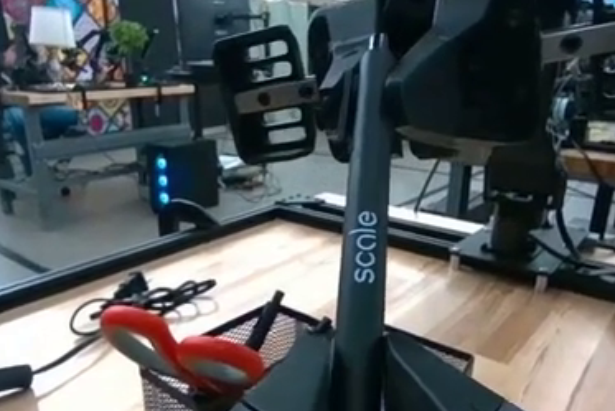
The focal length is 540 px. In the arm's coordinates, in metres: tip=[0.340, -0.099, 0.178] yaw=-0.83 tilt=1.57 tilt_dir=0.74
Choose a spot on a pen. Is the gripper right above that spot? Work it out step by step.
Pen: at (356, 248)
Where the gripper would land: (362, 361)
Error right in the picture ≈ -0.002 m
Error up in the picture ≈ 0.010 m
Picture right, in the arm's axes = (cos(yaw), sin(yaw)) = (cos(-0.83), sin(-0.83)) = (0.675, -0.738)
Picture up, in the arm's axes = (-sin(yaw), cos(yaw)) = (0.738, 0.675)
Move = error right · picture right + error up · picture up = -0.002 · (0.675, -0.738) + 0.010 · (0.738, 0.675) = (0.006, 0.008) m
Target = tip + move = (0.340, -0.099) + (0.006, 0.008) = (0.346, -0.091) m
Length of the move = √(0.006² + 0.008²) = 0.010 m
Lined up (within 0.02 m)? 0.010 < 0.02, so yes
